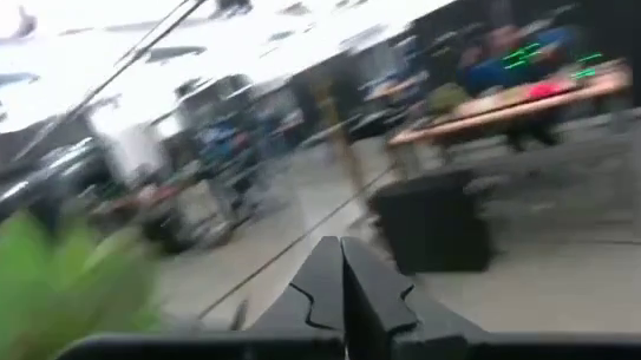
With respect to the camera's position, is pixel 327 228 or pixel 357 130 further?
pixel 327 228

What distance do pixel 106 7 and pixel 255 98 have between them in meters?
1.783

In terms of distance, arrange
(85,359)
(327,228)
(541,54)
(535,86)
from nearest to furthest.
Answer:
(85,359) < (535,86) < (541,54) < (327,228)

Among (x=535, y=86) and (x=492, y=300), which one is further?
(x=535, y=86)

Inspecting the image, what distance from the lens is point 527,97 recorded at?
220.7 centimetres

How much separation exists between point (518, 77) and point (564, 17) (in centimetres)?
93.7

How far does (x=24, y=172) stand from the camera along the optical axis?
4.276 metres

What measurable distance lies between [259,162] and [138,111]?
1.590 metres

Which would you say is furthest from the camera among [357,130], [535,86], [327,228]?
[327,228]

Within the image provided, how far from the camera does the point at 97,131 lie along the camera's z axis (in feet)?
14.762

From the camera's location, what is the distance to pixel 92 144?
448.0cm

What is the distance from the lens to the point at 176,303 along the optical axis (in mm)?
3612

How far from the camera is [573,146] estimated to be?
2.243 meters

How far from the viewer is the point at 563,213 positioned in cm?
255.7

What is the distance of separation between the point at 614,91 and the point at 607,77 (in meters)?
0.152

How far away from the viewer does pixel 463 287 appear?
7.394 feet

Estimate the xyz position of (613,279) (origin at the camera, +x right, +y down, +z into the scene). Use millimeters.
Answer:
(1436, 487, 1881)

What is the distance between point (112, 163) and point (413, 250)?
12.522 feet

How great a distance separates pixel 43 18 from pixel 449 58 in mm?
3757

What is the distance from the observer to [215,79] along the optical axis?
4.583 metres

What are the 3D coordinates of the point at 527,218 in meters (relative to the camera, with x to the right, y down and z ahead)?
(1.426, 0.271, 2.652)

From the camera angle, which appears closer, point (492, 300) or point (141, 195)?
point (492, 300)

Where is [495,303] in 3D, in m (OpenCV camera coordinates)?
(0.927, 0.659, 2.023)
